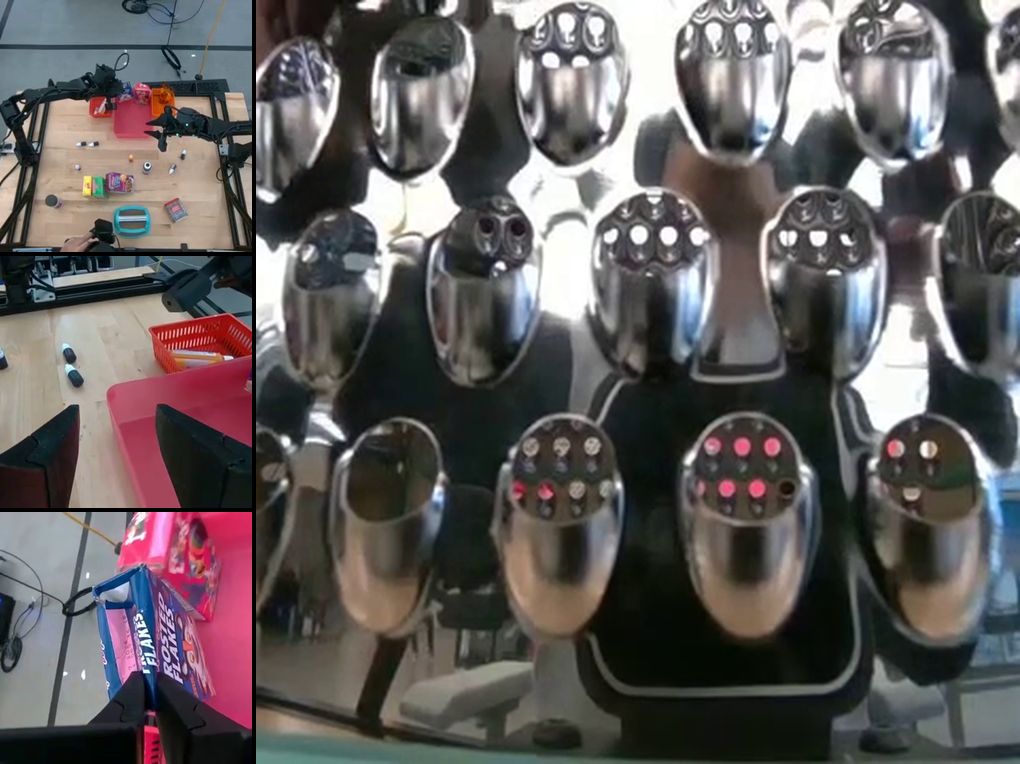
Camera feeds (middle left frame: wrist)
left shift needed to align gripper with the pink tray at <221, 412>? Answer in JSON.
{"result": false}
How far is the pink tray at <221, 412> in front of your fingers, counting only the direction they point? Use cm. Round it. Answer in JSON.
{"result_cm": 20}
